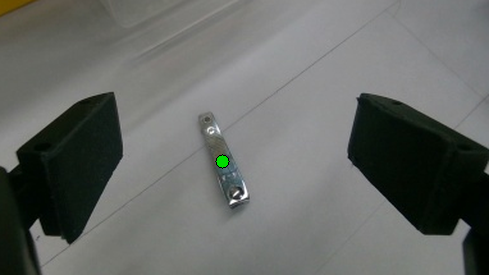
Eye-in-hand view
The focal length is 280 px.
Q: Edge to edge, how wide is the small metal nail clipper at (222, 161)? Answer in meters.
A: 0.012
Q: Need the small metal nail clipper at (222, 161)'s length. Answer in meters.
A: 0.057
